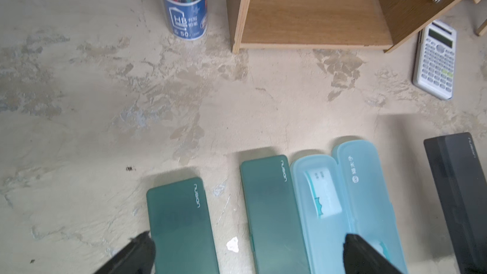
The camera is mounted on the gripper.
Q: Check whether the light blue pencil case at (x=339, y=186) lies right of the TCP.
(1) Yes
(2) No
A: (1) Yes
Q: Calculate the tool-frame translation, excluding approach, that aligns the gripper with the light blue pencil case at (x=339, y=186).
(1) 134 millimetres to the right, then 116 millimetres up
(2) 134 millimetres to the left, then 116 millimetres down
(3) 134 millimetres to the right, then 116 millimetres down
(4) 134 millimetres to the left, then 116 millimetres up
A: (3) 134 millimetres to the right, then 116 millimetres down
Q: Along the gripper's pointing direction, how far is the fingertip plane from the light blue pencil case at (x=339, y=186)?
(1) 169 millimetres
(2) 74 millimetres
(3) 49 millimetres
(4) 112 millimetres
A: (1) 169 millimetres
